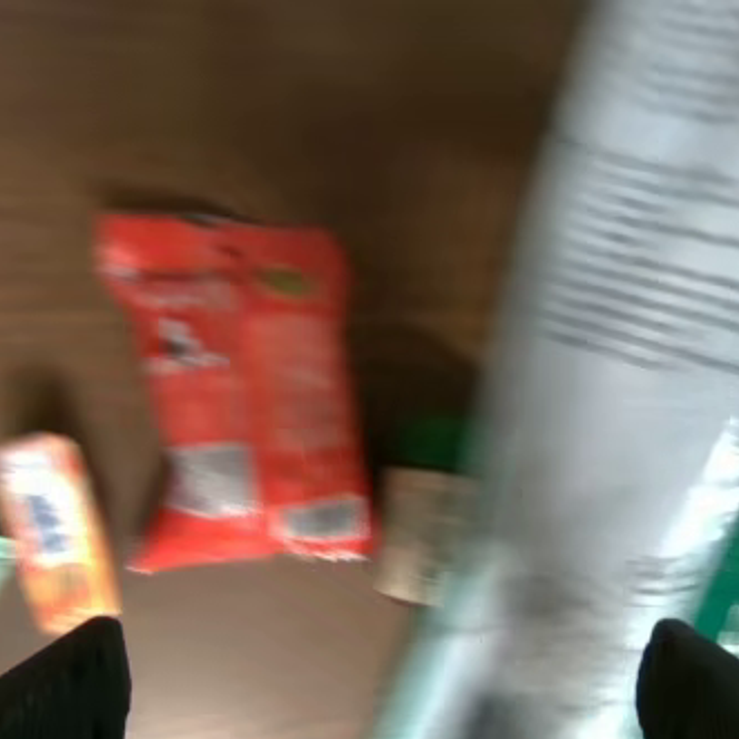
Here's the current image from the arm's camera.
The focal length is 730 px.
the red pouch at pixel <231, 289> ahead of fingertips along the tool axis ... 24.0 cm
side offset from the fingertips to the red pouch at pixel <231, 289> ... 6.5 cm to the left
distance from fingertips to the package at pixel <39, 467> ... 22.3 cm
